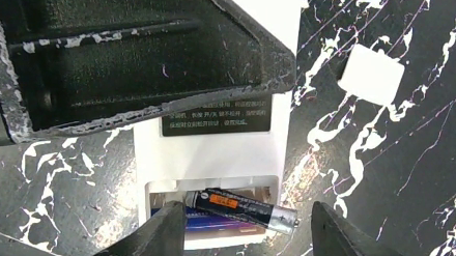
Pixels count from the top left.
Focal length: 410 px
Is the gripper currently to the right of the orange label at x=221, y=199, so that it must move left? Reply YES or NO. YES
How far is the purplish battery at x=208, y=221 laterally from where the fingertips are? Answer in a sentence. I need to move sideways to line up with the purplish battery at x=208, y=221, and the move is 0.016 m to the left.
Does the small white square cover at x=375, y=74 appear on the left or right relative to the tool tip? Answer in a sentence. Measured against the claw, the small white square cover at x=375, y=74 lies right.
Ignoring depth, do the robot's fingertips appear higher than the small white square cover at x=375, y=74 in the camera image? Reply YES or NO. NO.
